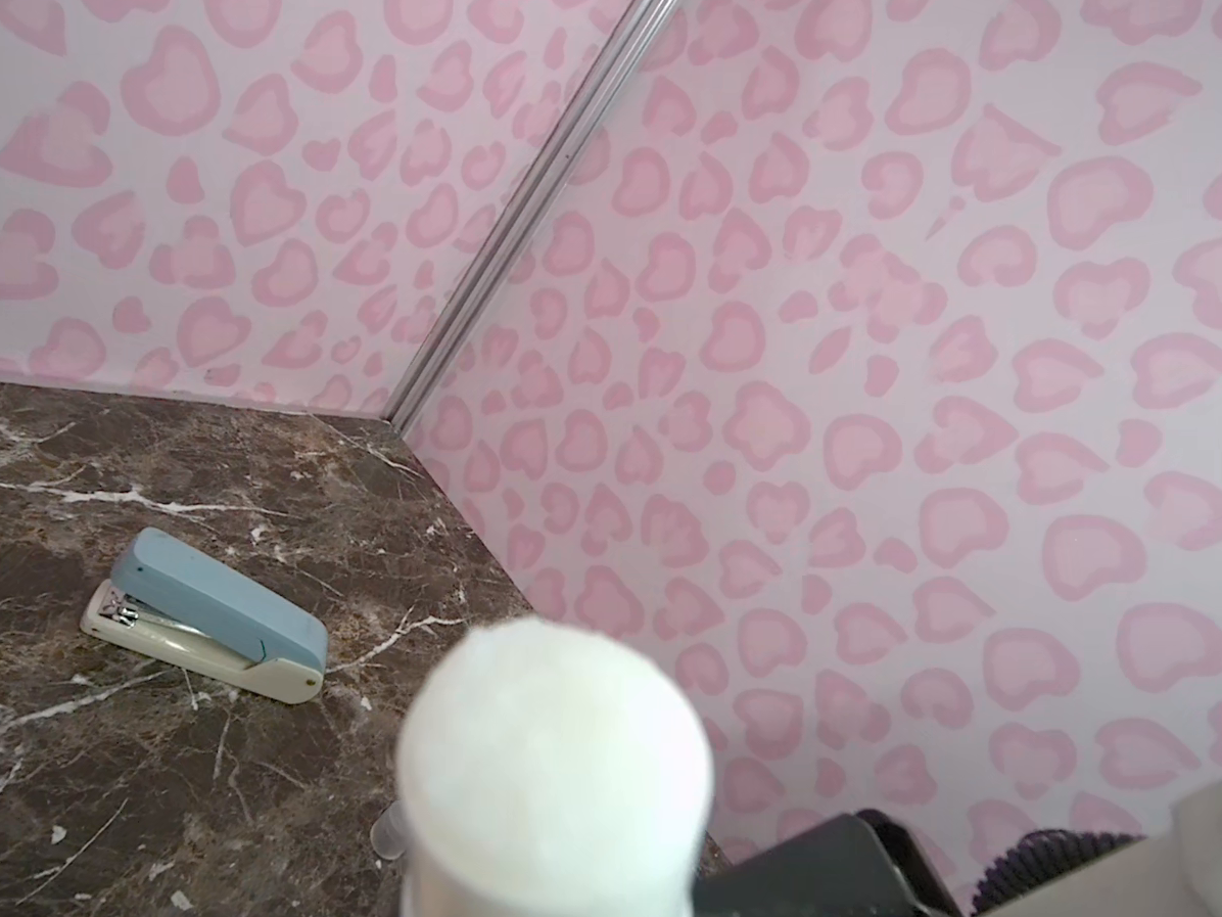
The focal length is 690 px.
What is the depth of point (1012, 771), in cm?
62.1
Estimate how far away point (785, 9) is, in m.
0.699
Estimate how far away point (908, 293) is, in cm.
65.2
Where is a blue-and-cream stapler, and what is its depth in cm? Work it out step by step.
Location: (183, 610)
Edge pixels: (194, 671), (231, 568)
Size in the image = √((231 - 194)² + (671 - 568)²) = 109 px
Actual size ≈ 6.9 cm
Distance from the camera = focal length × actual size / size in the image = 690 × 6.9 / 109 = 43.7 cm
